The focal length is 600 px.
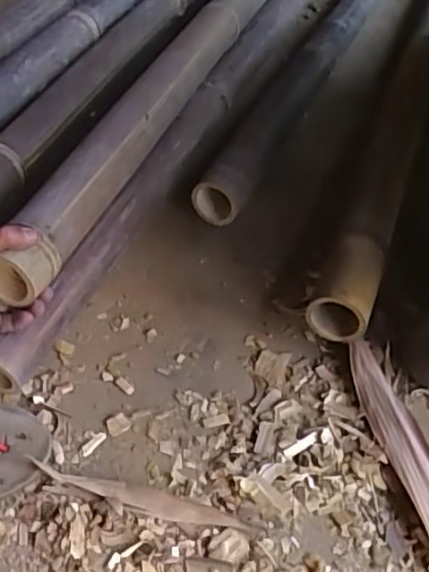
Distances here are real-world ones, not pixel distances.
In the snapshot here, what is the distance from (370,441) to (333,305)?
131 mm

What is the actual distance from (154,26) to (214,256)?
16.01 inches

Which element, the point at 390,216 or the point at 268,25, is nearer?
the point at 390,216

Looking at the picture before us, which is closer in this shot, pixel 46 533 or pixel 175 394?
pixel 46 533

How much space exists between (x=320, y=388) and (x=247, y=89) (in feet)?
1.42

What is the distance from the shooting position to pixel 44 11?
90.5 centimetres

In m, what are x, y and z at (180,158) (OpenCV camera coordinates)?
(-0.042, -0.157, 0.743)

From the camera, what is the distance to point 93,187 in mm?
586

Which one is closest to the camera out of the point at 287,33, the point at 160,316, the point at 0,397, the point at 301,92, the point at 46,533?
the point at 46,533

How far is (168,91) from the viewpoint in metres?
0.71

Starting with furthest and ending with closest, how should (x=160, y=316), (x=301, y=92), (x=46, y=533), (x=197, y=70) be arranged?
(x=301, y=92)
(x=197, y=70)
(x=160, y=316)
(x=46, y=533)

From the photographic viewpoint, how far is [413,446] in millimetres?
579

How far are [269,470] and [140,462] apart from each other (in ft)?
0.39

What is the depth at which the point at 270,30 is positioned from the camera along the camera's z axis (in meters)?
0.90

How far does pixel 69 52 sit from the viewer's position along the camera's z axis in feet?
2.81

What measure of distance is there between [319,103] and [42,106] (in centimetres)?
37.2

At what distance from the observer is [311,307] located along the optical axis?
1.952 feet

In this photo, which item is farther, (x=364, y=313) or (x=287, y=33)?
(x=287, y=33)

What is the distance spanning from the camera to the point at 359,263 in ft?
2.01

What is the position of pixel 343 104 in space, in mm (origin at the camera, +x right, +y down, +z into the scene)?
(175, -249, 842)

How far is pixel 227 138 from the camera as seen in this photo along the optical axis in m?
0.76

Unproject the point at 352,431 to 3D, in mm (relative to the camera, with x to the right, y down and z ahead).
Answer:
(130, 139, 585)

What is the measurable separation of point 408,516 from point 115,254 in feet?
1.23
